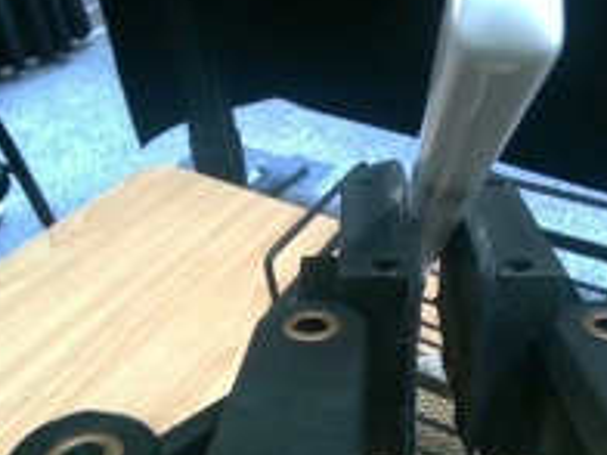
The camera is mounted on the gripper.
| point (x=589, y=159)-point (x=484, y=292) closer to camera | point (x=484, y=292) |
| range delta point (x=32, y=267) minus point (x=565, y=304) | 384mm |
| depth reading for point (x=308, y=143) | 1657mm |
| nearer item, the white spoon at (x=487, y=85) vs point (x=41, y=335) | the white spoon at (x=487, y=85) |
| point (x=286, y=106) camera range | 1784mm |
